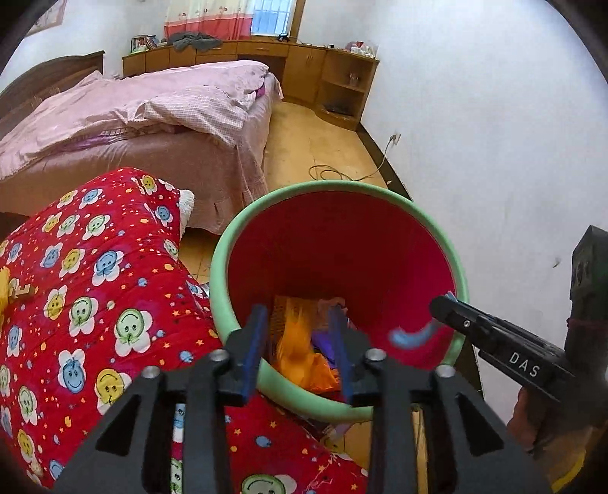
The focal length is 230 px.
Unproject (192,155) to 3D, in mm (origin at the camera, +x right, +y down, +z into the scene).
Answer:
(-314, -277, 583)

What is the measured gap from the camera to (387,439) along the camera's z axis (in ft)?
0.14

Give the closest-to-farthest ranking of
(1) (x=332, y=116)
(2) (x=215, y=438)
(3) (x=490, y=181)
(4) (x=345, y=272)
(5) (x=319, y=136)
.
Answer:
(2) (x=215, y=438) < (4) (x=345, y=272) < (3) (x=490, y=181) < (5) (x=319, y=136) < (1) (x=332, y=116)

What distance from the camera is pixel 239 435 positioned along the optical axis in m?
0.10

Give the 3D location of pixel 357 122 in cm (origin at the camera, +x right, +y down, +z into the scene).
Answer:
(55.5, -127.1, 201.9)

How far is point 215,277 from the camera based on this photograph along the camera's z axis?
158 millimetres

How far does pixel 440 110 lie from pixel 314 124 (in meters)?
1.38

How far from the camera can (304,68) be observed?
2.05m

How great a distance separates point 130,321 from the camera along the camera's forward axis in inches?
5.32

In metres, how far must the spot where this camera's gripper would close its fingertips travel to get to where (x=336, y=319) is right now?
0.03

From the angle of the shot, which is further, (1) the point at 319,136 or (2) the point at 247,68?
(1) the point at 319,136

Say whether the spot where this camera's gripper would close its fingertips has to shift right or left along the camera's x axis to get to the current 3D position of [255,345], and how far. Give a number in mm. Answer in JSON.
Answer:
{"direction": "left", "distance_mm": 17}

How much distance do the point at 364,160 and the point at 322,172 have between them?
48.6 centimetres

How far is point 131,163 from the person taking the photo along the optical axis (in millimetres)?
554

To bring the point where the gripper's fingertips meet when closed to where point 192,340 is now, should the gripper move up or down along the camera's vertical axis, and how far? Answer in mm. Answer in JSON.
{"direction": "down", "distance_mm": 26}

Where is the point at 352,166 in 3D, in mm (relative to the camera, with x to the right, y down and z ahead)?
(361, -599, 1549)

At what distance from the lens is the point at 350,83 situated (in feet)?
6.17

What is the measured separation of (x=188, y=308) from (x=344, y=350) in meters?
0.13

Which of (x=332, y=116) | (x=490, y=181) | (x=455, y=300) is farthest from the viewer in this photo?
(x=332, y=116)

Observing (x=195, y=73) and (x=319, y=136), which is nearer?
(x=195, y=73)

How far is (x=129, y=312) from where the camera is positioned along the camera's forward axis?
13.9 cm

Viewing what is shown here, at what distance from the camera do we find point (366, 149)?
1.82 m

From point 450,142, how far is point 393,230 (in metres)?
0.96

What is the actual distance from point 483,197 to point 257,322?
0.96 metres

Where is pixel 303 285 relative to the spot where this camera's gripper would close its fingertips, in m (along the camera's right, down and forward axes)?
(0.004, 0.020, 0.247)

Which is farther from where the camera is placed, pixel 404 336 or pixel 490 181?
pixel 490 181

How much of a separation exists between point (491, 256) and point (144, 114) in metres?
1.25
